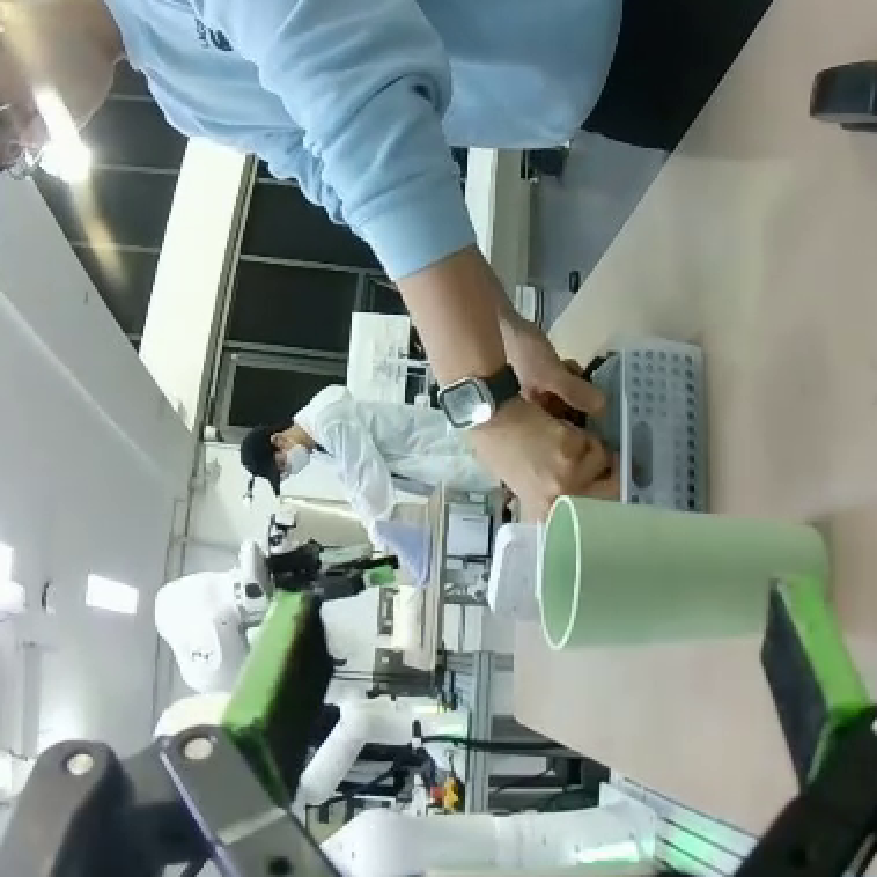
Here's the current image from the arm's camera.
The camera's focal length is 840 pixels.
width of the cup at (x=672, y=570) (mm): 73
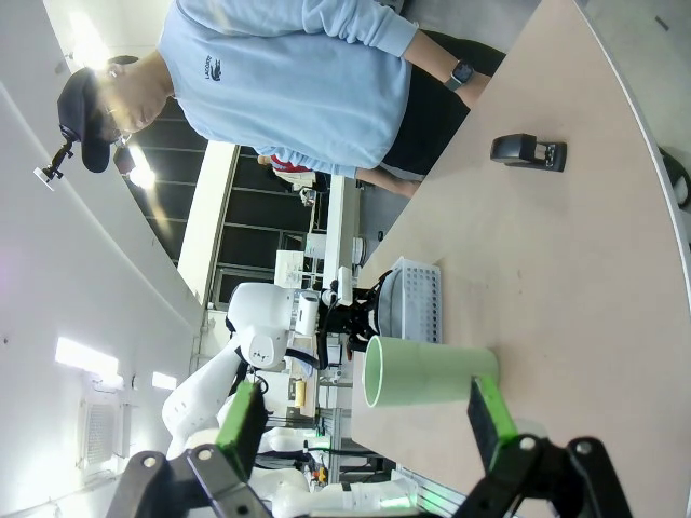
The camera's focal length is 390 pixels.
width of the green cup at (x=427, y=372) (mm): 74
